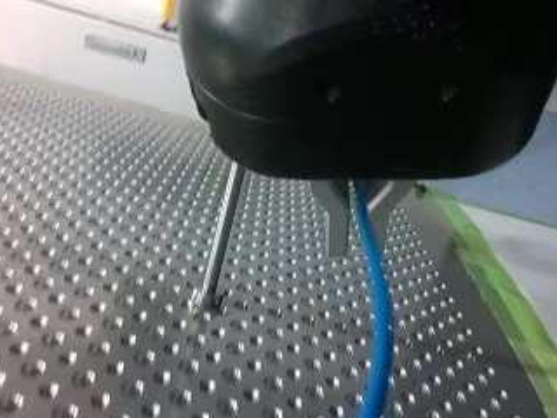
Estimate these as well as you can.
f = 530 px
real distance the thin post @ (223, 230) to pixel (234, 375) (cm) ... 7.6
the thin post @ (223, 230) depth (from camera) (cm) ... 28.1
depth to pixel (20, 117) (cm) ... 49.5
pixel (484, 192) observed depth (cm) ... 76.2
